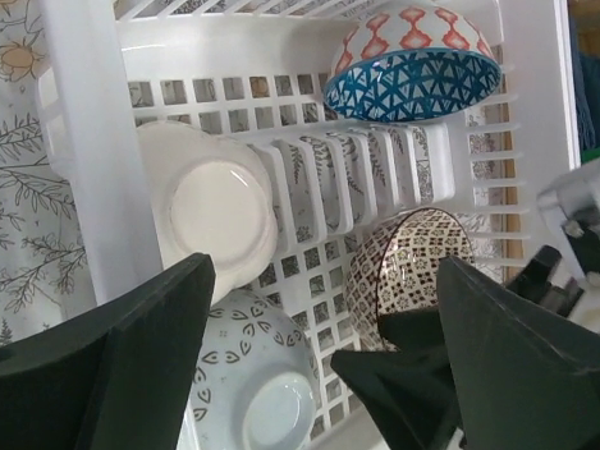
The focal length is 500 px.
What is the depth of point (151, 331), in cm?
10.0
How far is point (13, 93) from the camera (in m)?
0.23
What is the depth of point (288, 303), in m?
0.33
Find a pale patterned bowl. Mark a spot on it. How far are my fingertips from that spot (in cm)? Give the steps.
Where the fingertips would meet: pixel (321, 265), depth ≈ 14.9 cm
Pale patterned bowl: pixel (395, 265), depth ≈ 31.3 cm
Ahead = object depth − fingertip depth = 31.3 − 14.9 = 16.4 cm
Right of the fingertips ≈ 4.2 cm
Down from the fingertips ≈ 2.1 cm
Total distance = √(ahead² + right² + down²) = √(16.4² + 4.2² + 2.1²) = 17.1 cm
